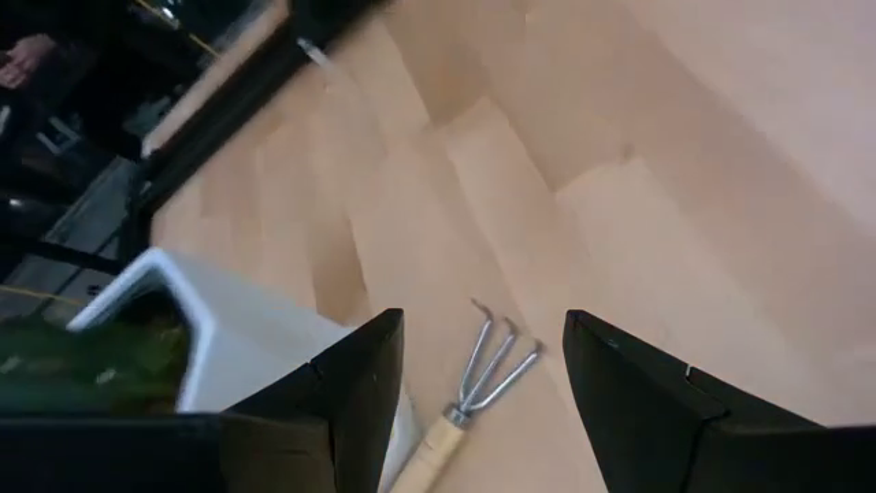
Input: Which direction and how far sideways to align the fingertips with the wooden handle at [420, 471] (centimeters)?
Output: About 2.2 centimeters to the left.
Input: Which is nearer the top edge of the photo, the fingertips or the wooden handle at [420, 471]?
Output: The fingertips are nearer the top of the photo than the wooden handle at [420, 471].
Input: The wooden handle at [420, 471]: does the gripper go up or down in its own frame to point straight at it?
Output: Move down.
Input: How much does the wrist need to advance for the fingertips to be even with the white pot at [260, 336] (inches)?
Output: 2.4 inches along the approach axis.
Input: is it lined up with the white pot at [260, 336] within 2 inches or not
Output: no
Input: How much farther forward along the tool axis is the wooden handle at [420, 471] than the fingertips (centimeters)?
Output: Around 8.1 centimeters forward.
